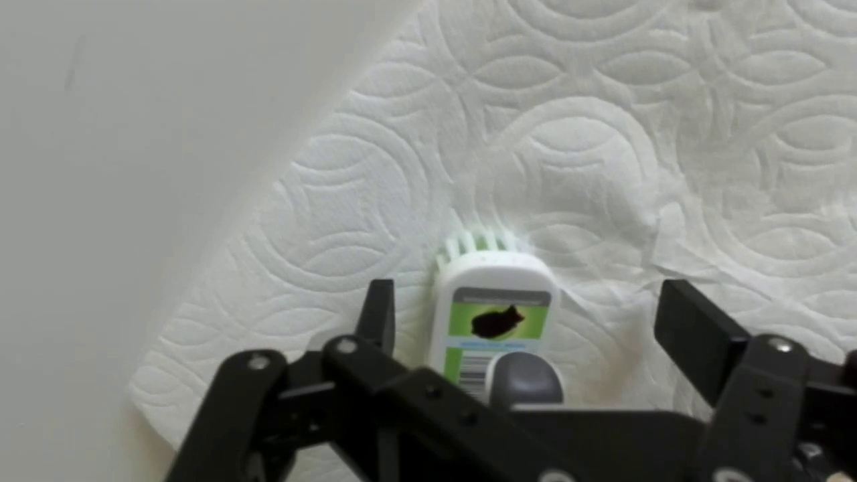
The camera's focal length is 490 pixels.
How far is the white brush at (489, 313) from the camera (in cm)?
14.9
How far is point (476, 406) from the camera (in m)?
0.09
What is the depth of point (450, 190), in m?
0.16
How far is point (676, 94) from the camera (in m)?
0.14
